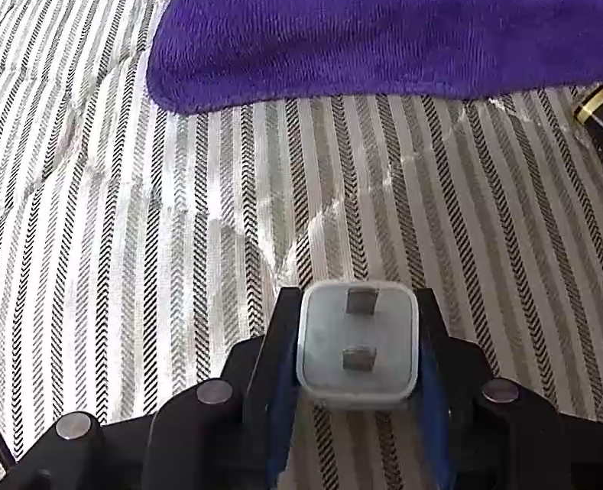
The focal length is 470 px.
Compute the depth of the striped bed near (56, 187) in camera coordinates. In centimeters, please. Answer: I'd estimate 15 centimeters.
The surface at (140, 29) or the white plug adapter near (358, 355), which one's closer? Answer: Pretty sure it's the white plug adapter near (358, 355).
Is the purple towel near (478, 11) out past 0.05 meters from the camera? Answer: yes
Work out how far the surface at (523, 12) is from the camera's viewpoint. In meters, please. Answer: Its depth is about 0.13 meters.
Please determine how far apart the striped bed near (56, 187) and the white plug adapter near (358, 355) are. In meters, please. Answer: I get 0.12 meters.
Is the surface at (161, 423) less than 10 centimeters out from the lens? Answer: yes
